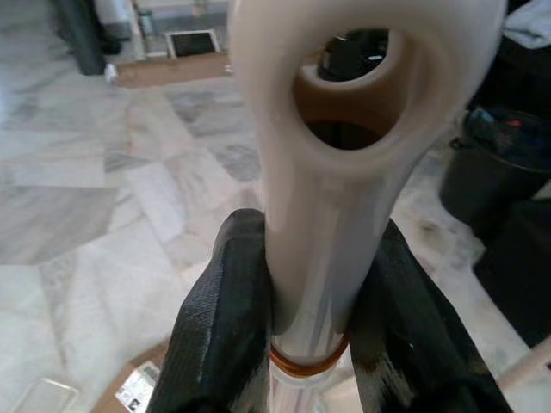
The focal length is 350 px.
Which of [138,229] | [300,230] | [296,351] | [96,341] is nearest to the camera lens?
[300,230]

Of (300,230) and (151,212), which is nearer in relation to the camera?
(300,230)

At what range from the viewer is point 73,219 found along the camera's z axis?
3.302ft

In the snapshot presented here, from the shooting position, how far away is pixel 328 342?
0.270 feet

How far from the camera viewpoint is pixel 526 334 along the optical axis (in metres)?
0.81

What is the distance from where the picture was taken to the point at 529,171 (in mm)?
835

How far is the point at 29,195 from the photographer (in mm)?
1064

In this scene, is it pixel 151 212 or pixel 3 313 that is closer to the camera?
pixel 3 313

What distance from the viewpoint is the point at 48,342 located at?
781 millimetres

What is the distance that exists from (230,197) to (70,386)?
0.61m

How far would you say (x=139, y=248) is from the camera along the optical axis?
948 mm

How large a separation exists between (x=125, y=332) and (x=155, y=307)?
0.271 ft

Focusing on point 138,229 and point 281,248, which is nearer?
point 281,248

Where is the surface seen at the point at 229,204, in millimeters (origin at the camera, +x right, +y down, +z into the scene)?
(-149, -3, 1066)

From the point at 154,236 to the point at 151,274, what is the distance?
0.408 feet

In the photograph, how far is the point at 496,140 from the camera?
91.3 centimetres

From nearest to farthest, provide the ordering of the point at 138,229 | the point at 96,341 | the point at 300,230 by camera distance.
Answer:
the point at 300,230
the point at 96,341
the point at 138,229

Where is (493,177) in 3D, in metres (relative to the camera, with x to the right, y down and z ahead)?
(0.553, -0.072, 0.897)

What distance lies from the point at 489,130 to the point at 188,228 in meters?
0.87

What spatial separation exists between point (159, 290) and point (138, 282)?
0.204 feet

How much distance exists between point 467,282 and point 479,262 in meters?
0.07

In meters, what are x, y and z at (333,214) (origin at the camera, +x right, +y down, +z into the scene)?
(0.009, 0.001, 0.055)

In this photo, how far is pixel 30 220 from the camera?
999 millimetres
